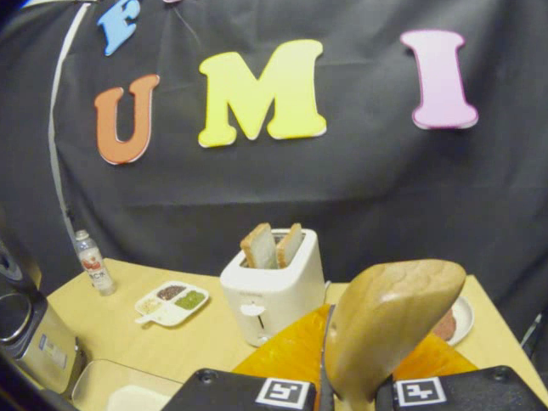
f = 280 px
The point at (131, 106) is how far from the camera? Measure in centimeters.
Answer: Its depth is about 79.3 cm.
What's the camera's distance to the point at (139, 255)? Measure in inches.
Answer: Around 35.8 in.
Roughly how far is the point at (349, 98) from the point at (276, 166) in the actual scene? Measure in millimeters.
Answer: That's roughly 274 mm.
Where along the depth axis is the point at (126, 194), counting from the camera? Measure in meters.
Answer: Close to 0.863 m.
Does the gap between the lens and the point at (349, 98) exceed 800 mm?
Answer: No
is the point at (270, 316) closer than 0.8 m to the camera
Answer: Yes
